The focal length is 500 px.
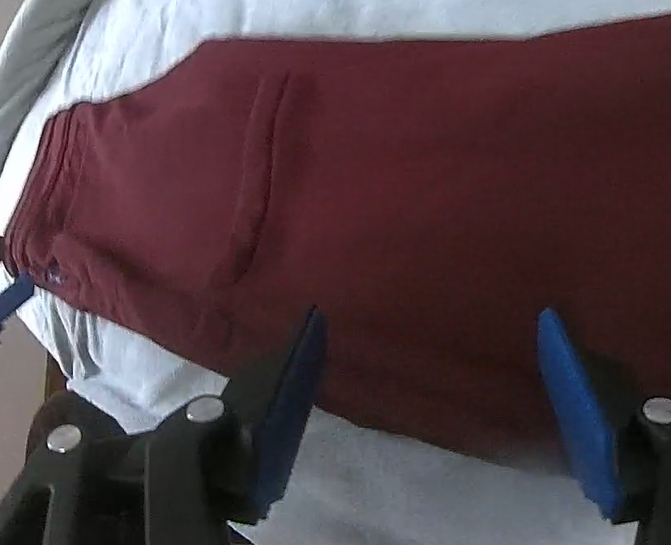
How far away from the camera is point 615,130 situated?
14.0 cm

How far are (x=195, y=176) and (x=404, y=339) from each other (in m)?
0.168

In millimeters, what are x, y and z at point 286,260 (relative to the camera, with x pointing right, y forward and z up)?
(-22, 227, 5)

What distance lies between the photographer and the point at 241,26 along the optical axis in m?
0.345

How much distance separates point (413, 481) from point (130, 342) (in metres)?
0.254

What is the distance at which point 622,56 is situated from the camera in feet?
0.461

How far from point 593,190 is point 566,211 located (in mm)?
11

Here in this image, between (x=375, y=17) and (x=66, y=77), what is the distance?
55.1 cm

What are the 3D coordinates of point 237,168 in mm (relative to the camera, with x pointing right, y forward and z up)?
(-53, 256, 53)

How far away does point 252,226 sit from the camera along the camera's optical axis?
0.244m

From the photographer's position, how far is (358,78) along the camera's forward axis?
0.221 meters

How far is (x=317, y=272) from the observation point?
0.214m

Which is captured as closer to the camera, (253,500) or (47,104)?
(253,500)

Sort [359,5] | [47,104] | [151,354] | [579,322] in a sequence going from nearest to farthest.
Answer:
[579,322] < [359,5] < [151,354] < [47,104]

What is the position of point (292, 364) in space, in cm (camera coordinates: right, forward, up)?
(-0.9, 10.5, -1.9)

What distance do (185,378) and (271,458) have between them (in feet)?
0.808

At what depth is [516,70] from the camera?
16.9 centimetres

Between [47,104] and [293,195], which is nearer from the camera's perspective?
[293,195]

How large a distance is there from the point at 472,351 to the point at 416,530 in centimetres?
8.9

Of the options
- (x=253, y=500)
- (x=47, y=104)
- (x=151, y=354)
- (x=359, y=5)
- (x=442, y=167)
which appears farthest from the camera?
(x=47, y=104)

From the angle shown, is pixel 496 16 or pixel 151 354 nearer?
pixel 496 16

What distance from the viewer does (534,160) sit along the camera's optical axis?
15.9 cm

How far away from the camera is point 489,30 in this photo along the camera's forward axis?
7.98 inches
